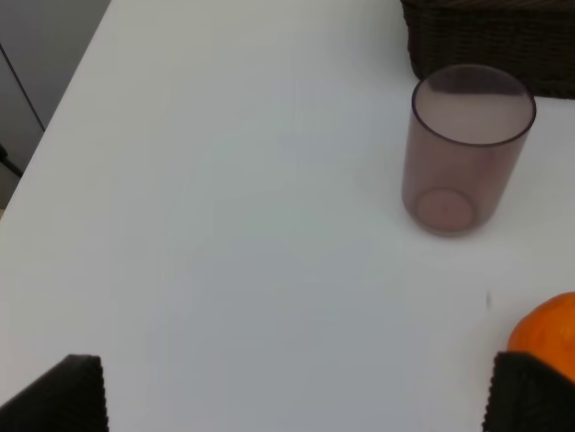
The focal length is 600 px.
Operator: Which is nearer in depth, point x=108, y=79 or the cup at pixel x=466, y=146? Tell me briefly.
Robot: The cup at pixel x=466, y=146, I think.
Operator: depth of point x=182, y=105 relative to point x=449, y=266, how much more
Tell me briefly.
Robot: Point x=182, y=105 is 9.0 centimetres farther back.
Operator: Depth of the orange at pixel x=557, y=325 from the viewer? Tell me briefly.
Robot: 32.2 centimetres, roughly.
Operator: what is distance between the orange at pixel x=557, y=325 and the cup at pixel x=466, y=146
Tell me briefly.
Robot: Straight line: 10.7 centimetres.
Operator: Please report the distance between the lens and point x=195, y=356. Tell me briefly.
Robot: Its depth is about 37.0 centimetres.
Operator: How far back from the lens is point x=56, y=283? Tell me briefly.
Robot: It's about 40.1 centimetres away.
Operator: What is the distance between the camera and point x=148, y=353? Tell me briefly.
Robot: Approximately 37.2 centimetres.
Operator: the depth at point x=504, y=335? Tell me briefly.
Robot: Its depth is about 37.5 centimetres.
